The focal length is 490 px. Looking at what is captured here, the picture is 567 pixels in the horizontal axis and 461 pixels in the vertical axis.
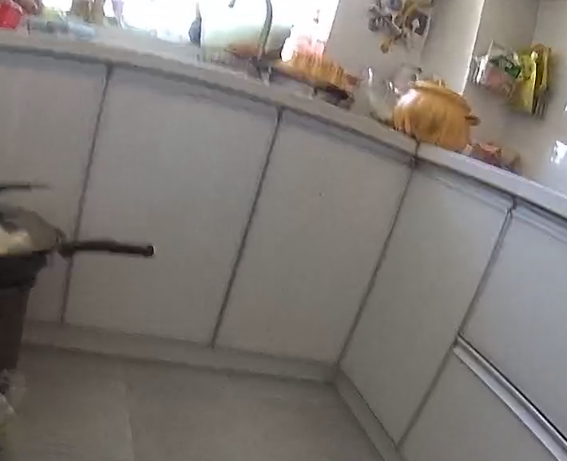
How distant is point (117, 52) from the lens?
98.7 cm

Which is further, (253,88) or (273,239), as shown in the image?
(273,239)

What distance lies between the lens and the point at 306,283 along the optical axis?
1.32 metres

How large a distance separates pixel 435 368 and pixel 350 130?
60.4cm

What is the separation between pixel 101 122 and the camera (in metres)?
1.03

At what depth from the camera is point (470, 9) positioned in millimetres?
1575

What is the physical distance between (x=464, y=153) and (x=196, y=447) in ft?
3.35

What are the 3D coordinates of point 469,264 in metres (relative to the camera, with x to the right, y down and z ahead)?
(0.425, 0.056, 1.064)

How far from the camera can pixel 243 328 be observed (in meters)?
1.31

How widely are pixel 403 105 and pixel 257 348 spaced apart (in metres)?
0.79

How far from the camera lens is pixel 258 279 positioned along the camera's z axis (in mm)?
1274

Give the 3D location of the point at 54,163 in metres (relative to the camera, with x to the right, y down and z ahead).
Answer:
(-0.494, -0.168, 1.010)

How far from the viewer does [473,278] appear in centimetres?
103.9

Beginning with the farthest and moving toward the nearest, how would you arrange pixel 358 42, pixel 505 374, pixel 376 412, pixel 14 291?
pixel 358 42 > pixel 376 412 > pixel 505 374 > pixel 14 291

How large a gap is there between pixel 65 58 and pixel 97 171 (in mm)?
271

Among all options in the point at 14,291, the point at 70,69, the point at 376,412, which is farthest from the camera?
the point at 376,412

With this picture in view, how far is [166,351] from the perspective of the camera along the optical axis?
1259 mm

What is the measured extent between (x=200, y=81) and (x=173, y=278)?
19.07 inches

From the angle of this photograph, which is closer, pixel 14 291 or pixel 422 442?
pixel 14 291

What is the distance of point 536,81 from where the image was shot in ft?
4.92

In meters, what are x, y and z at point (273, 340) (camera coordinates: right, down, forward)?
(-0.026, 0.306, 1.355)

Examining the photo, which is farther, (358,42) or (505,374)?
(358,42)

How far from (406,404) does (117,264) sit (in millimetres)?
784
